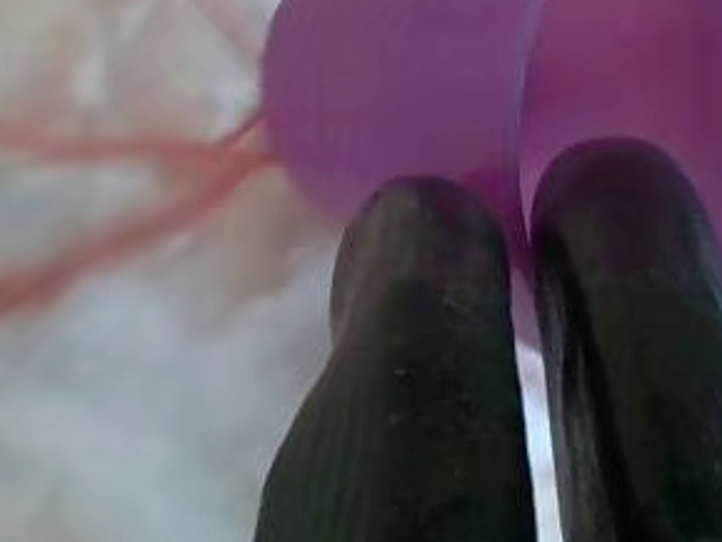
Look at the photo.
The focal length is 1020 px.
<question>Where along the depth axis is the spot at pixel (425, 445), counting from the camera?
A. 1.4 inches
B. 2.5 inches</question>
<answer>B</answer>
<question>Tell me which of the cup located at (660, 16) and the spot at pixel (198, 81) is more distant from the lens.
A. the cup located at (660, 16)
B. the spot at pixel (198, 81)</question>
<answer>B</answer>
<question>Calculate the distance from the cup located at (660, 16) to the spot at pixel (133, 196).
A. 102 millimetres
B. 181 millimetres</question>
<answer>A</answer>
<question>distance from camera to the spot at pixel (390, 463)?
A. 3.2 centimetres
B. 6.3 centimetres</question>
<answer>B</answer>
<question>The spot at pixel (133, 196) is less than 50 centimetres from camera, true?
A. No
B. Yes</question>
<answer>B</answer>
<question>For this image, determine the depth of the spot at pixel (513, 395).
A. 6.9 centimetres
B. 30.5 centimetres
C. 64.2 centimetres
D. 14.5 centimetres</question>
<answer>A</answer>
